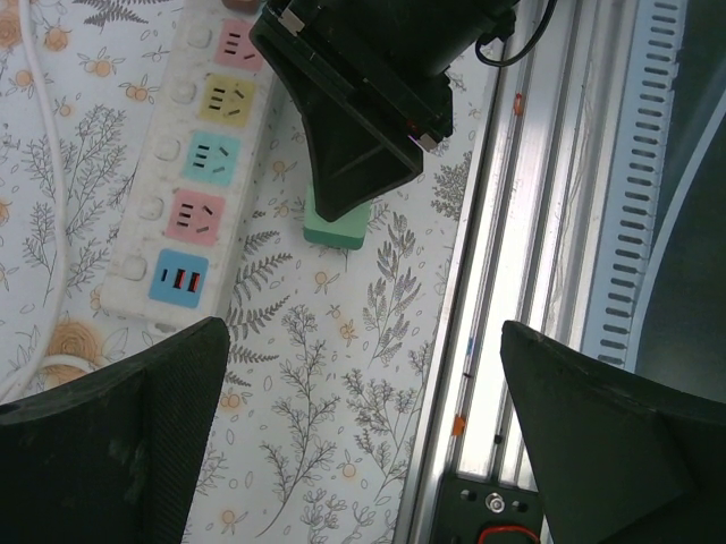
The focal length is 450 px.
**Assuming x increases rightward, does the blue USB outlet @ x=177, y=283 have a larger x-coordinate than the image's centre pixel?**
No

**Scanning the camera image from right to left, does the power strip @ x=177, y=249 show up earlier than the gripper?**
No

